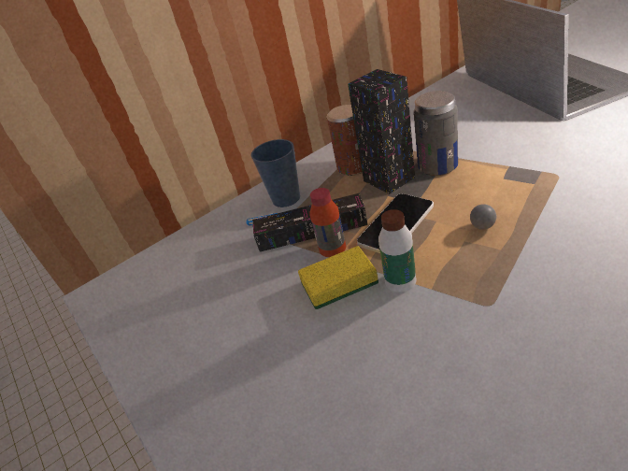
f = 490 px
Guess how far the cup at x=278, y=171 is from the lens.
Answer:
0.861 m.
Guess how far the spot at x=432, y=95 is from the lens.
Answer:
0.849 m.
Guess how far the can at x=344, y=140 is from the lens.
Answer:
0.906 m.
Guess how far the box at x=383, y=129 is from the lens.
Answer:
0.805 m.
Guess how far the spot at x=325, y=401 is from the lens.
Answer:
0.585 m.
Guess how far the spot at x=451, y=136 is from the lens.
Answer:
0.848 m.
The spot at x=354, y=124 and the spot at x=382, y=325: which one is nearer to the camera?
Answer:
The spot at x=382, y=325.
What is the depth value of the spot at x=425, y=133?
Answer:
0.846 m.
